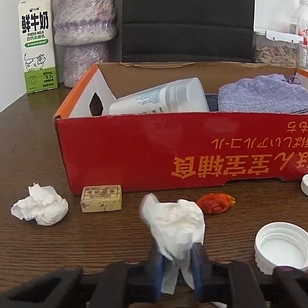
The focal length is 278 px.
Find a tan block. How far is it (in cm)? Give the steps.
Position in the image: (102, 198)
Opposite edges: (80, 200), (122, 197)
Size in pixels = √((122 − 80)² + (200 − 197)²) = 42 px
Actual size ≈ 3.3 cm
Distance from the camera = focal length × actual size / size in pixels = 278 × 3.3 / 42 = 21.8 cm
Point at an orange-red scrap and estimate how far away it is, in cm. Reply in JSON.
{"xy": [215, 203], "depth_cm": 20.8}
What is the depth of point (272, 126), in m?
0.21
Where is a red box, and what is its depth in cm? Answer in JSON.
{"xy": [218, 152], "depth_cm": 21.8}
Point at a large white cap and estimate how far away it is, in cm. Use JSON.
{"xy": [285, 248], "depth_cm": 17.1}
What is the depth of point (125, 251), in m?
0.18
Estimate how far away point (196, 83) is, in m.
0.22
